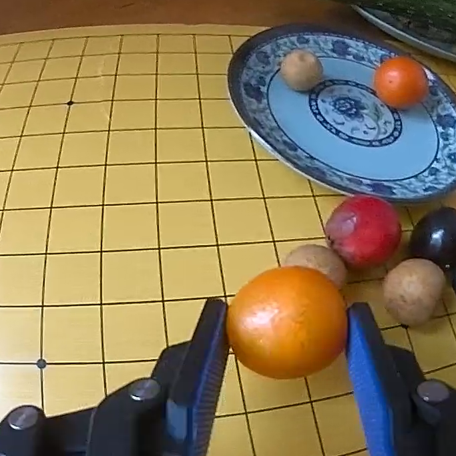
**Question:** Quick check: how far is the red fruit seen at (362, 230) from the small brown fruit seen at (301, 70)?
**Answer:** 10.6 centimetres.

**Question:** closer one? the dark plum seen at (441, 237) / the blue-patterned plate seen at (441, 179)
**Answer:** The dark plum.

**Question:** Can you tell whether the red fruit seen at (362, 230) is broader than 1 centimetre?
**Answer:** Yep.

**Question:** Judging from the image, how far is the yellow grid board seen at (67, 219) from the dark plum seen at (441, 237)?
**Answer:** 15.7 centimetres.

